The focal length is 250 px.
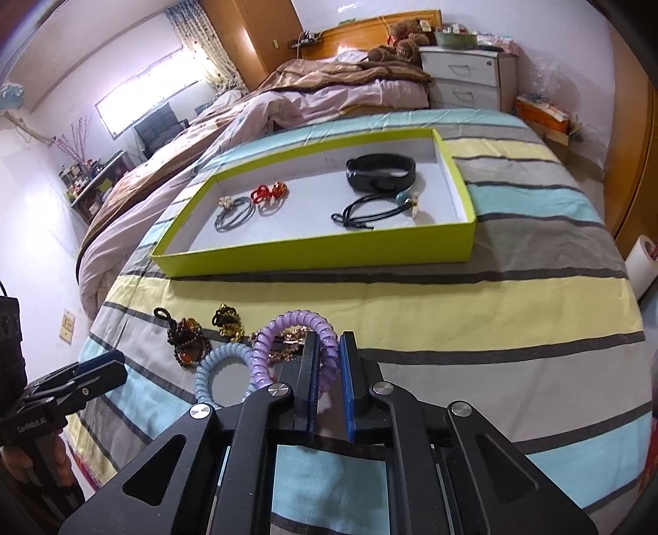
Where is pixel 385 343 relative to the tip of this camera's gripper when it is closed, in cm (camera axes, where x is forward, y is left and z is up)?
(0.4, -3.1, 0.0)

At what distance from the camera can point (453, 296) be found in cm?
13.7

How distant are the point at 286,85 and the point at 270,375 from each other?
1.045 metres

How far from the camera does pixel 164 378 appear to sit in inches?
6.27

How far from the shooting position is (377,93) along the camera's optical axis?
0.828m

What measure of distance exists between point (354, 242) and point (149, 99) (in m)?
3.164

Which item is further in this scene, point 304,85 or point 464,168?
point 304,85

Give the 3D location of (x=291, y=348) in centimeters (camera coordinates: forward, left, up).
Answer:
(14.4, 2.1, -4.2)

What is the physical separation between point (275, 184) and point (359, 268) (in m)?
0.151

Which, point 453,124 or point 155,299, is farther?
point 453,124

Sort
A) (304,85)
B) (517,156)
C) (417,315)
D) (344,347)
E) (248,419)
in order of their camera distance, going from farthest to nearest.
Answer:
(304,85) → (517,156) → (417,315) → (344,347) → (248,419)

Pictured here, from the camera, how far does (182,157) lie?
75.0cm

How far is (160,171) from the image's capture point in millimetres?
703

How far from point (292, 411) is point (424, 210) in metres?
0.170

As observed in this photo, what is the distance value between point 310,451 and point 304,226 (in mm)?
168

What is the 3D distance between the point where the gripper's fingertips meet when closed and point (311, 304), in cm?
4.1

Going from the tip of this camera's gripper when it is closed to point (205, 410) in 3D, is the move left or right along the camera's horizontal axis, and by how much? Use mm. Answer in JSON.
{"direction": "left", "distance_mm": 39}

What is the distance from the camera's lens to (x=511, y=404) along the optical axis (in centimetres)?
8.9

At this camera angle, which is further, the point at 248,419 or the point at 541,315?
the point at 541,315

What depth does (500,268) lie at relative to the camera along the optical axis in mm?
135

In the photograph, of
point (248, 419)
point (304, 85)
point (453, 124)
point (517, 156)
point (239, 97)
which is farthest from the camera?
point (239, 97)

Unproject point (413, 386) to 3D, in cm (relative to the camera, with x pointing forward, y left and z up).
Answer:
(11.4, -4.3, -5.6)

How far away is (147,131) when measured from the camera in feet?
5.854

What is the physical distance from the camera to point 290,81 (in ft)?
4.815

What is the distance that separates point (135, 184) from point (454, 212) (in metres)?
1.156

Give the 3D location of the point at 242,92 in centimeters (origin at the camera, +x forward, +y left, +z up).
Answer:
(209.8, 91.5, 198.7)

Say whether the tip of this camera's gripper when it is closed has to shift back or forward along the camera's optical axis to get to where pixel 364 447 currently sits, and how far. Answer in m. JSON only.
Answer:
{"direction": "back", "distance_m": 0.028}
